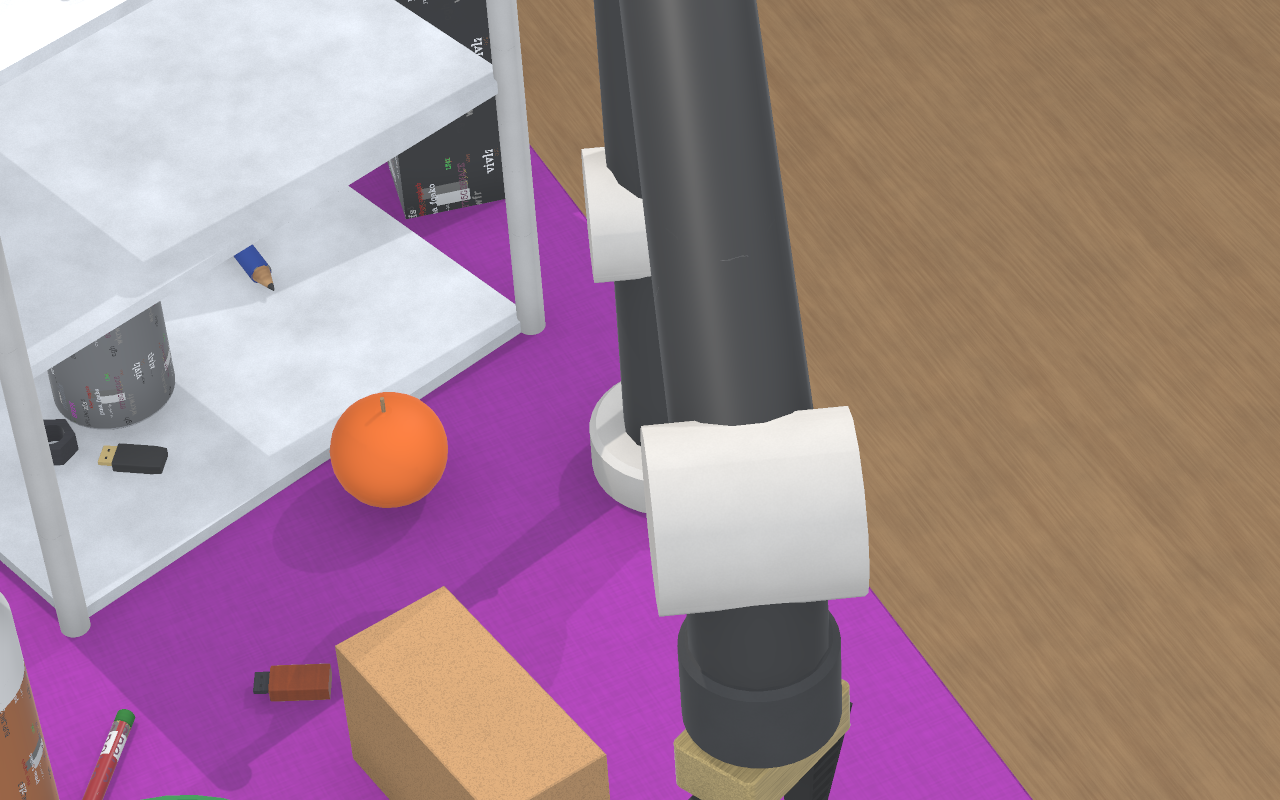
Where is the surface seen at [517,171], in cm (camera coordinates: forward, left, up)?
(205.2, 7.2, 13.5)

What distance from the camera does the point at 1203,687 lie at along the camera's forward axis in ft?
9.777

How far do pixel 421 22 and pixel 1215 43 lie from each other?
5.648ft

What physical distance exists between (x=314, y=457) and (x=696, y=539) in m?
0.788

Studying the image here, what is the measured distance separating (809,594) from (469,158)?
924mm

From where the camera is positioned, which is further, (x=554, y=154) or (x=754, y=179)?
(x=554, y=154)

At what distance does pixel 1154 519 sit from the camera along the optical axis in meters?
3.124

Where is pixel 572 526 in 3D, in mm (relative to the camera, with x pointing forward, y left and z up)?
(2025, 39, -74)

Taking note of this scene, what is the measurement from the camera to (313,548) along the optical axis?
202.2 centimetres

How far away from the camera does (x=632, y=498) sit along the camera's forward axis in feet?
6.630

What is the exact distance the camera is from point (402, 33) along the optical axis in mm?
2044

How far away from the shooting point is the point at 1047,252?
3387mm

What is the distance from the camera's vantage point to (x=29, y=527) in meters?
2.033

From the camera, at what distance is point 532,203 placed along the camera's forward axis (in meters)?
2.075

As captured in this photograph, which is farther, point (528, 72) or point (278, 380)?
point (528, 72)

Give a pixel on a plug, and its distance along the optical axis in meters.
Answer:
[295,682], 1.934 meters

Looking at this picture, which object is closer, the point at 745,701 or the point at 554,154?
the point at 745,701

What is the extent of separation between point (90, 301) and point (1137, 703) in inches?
52.68
